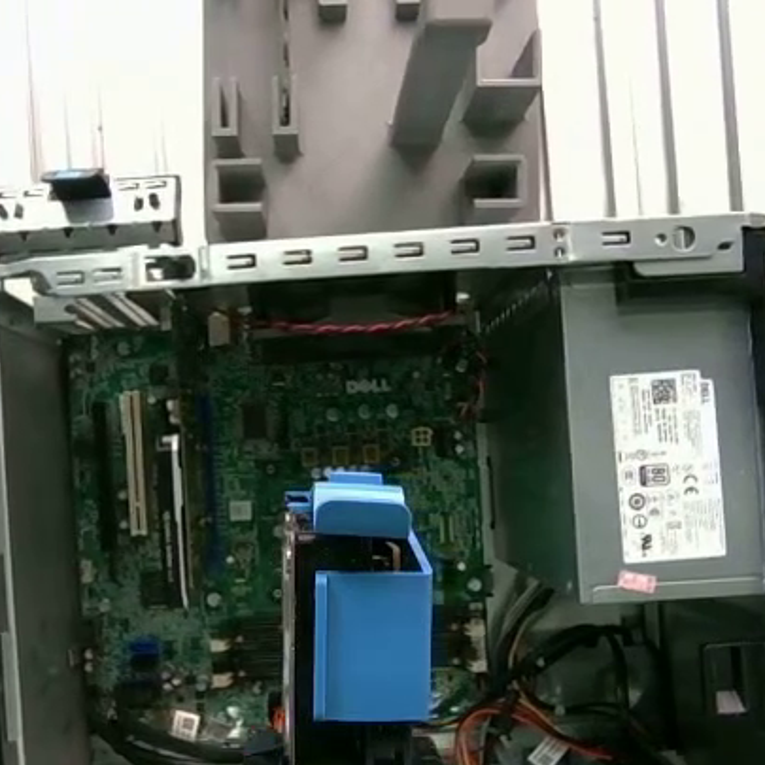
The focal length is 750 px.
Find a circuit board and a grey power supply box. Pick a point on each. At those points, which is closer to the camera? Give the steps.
Circuit board: at (193, 429), depth ≈ 39.8 cm
Grey power supply box: at (629, 442), depth ≈ 30.5 cm
Compare the depths: 30.5 < 39.8
Closer to the camera: grey power supply box
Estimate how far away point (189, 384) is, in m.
0.404
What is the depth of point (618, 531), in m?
0.305
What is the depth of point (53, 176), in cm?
32.5
